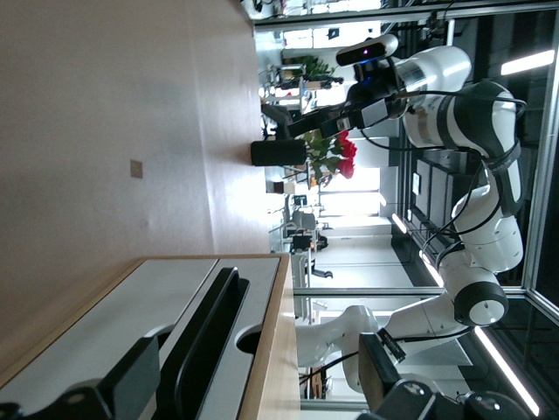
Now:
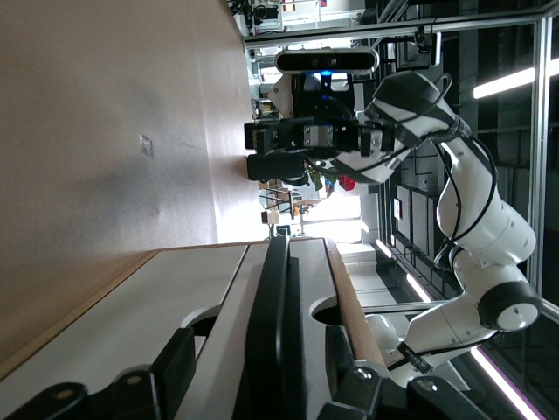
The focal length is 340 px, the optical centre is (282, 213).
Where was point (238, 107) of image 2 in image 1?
[244, 95]
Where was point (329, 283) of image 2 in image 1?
[262, 310]
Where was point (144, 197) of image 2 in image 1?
[133, 213]
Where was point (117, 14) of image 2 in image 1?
[107, 57]
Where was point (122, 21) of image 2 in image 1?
[112, 61]
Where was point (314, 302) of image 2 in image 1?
[242, 329]
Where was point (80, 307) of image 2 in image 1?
[73, 316]
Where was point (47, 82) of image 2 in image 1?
[42, 144]
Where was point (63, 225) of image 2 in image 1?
[58, 255]
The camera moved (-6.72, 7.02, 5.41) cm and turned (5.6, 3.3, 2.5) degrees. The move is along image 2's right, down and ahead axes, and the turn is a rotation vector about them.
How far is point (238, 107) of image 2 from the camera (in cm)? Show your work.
In image 1: (244, 95)
Lens distortion: small
Corrected for the turn = (244, 95) rotated by (-5.6, -3.3, -2.5) degrees = (221, 132)
Disparity in y = 132 − 107 = 25 px
Pixels from centre = 132 − 213 = -81 px
Depth = (focal length × move down − pixels from centre × move ahead) / disparity = (340 × 7.02 − (-81) × 5.41) / 25 = (2386.8 − (-438.21)) / 25 = 2825.01 / 25 = 113.0 cm
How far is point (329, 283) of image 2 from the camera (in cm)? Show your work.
In image 1: (262, 310)
Lens distortion: small
Corrected for the turn = (262, 310) rotated by (-5.6, -3.3, -2.5) degrees = (246, 349)
Disparity in x = 246 − 329 = -83 px
Pixels from centre = 246 − 282 = -36 px
Depth = (focal length × move right − pixels from centre × move ahead) / disparity = (340 × (-6.72) − (-36) × 5.41) / (-83) = (-2284.8 − (-194.76)) / (-83) = -2090.04 / (-83) = 25.2 cm
